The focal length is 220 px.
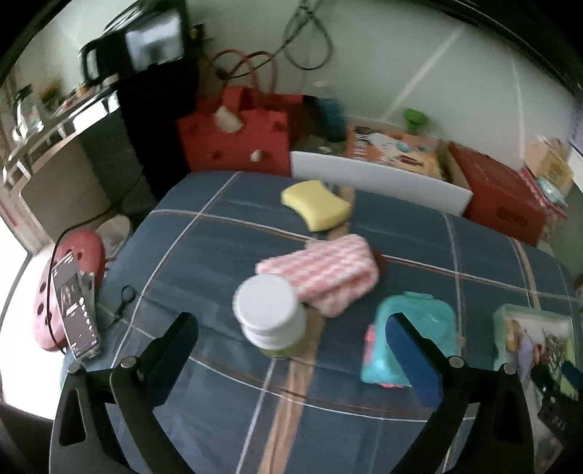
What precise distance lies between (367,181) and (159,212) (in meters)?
0.427

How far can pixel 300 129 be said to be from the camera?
0.488m

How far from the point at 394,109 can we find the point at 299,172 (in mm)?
407

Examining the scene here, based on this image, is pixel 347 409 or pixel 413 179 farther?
pixel 413 179

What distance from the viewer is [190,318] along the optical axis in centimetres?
9.5

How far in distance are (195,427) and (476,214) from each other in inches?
27.00

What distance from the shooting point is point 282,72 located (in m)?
0.528

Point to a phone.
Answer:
(75, 306)

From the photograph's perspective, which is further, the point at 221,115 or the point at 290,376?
the point at 221,115

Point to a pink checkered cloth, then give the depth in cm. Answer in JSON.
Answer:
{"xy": [321, 272], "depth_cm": 25.9}

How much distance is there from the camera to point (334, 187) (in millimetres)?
416

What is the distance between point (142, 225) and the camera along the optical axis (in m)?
0.370

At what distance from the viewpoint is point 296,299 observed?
0.171m

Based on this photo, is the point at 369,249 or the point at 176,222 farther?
the point at 176,222

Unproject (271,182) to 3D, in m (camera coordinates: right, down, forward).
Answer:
(-0.038, -0.136, 0.429)

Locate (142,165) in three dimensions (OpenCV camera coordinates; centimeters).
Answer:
(-36.9, -21.2, 44.1)

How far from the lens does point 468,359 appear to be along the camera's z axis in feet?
0.659

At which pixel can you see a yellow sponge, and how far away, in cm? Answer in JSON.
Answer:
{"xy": [315, 204], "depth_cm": 33.6}

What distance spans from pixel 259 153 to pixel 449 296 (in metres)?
0.465

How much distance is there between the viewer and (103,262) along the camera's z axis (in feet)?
1.093

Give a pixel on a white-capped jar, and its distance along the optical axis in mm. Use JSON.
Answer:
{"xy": [270, 315], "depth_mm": 164}
